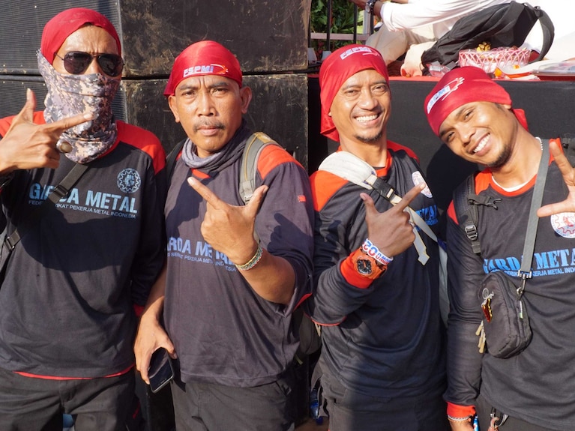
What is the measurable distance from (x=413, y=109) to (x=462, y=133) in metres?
1.31

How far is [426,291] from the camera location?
248 centimetres

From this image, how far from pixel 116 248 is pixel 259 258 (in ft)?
2.66

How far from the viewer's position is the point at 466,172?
11.0 ft

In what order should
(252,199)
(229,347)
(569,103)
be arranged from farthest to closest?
(569,103) → (229,347) → (252,199)

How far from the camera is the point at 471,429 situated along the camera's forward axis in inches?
95.2

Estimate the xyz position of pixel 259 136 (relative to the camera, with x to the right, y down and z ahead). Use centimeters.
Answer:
(-12, -34, 247)

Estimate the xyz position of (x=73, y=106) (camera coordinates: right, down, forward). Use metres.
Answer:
(-0.89, -0.45, 2.36)

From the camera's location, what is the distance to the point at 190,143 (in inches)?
101

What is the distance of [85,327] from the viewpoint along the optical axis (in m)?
2.40

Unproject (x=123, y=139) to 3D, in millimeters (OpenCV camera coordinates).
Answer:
(-722, -333, 2501)

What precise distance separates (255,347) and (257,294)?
0.72 ft

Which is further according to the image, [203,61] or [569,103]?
[569,103]

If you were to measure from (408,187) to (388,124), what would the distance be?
135 centimetres

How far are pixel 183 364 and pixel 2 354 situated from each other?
769 mm

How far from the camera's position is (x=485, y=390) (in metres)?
2.36

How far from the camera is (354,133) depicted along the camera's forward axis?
2533 mm

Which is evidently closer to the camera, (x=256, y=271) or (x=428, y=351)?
(x=256, y=271)

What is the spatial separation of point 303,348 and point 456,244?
804 mm

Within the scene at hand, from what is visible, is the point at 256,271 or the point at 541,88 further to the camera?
the point at 541,88

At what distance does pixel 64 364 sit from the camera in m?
2.41

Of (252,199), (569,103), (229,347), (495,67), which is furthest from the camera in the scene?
(495,67)

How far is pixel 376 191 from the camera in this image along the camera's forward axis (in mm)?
2422
